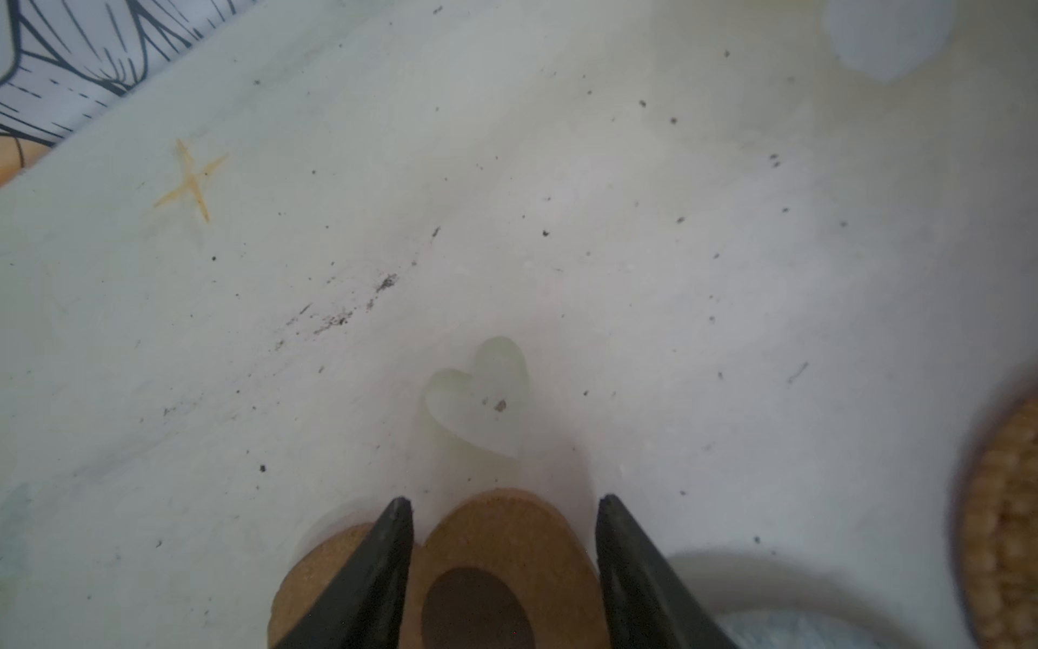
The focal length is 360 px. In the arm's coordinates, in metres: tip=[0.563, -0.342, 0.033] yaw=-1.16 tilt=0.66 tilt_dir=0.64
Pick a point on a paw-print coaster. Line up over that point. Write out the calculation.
Paw-print coaster: pixel (506, 553)
Where the gripper would land: (507, 513)
Offset right in the image: about -0.001 m
Offset up in the image: about -0.009 m
Image right, in the arm's axes = (cos(yaw), sin(yaw)) = (cos(-1.16), sin(-1.16)) = (0.399, -0.917)
Image up, in the arm's axes = (-sin(yaw), cos(yaw)) = (0.917, 0.399)
Move = offset right * image right + offset up * image up = -0.001 * (0.399, -0.917) + (-0.009) * (0.917, 0.399) = (-0.009, -0.003) m
Target = tip + move = (0.563, -0.342) + (-0.009, -0.003) = (0.554, -0.345) m
Length of the move = sqrt((-0.009)^2 + (-0.003)^2) = 0.009 m
Already lined up (within 0.02 m)? 0.009 < 0.02, so yes
